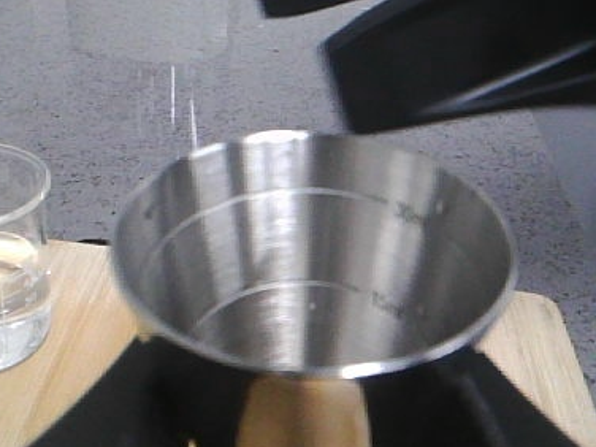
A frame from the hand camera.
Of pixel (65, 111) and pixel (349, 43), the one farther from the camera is pixel (65, 111).
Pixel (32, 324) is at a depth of 26.3cm.
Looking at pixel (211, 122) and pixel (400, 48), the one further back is pixel (211, 122).
